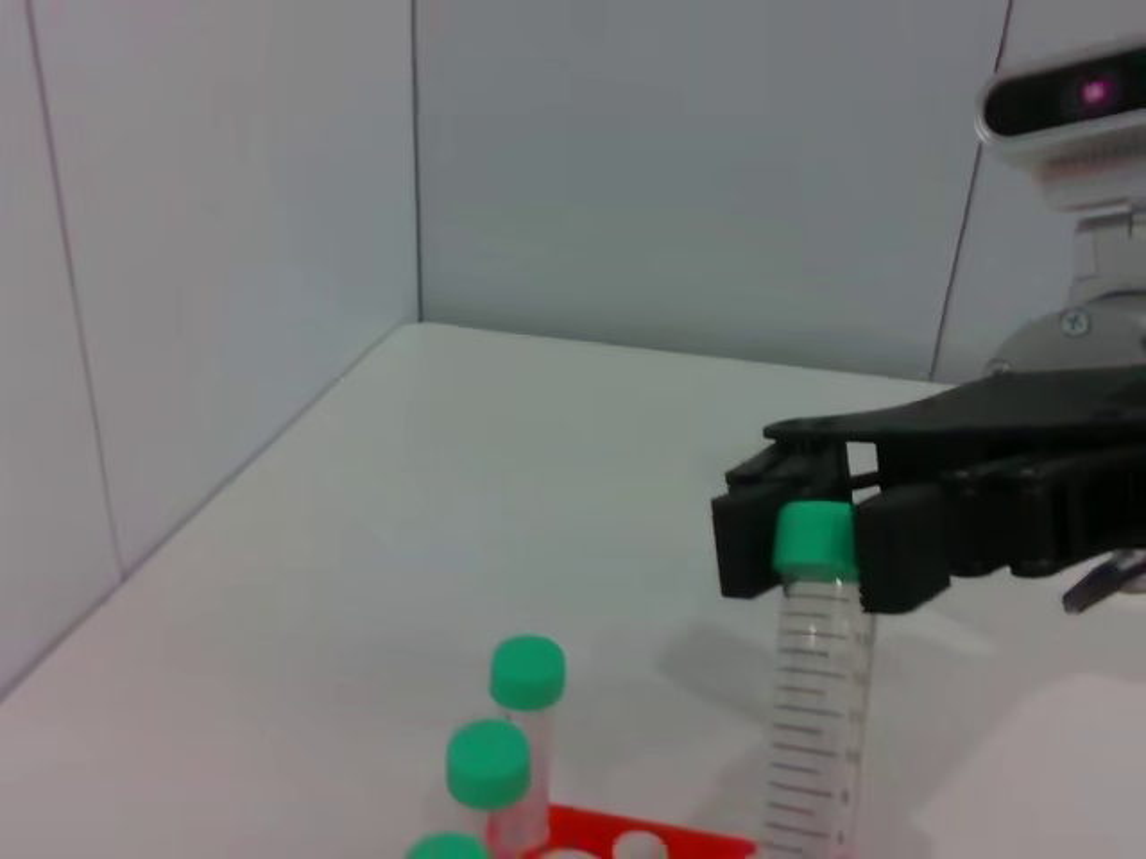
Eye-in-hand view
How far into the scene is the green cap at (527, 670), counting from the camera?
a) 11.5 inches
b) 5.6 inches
a
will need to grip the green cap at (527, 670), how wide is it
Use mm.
20 millimeters
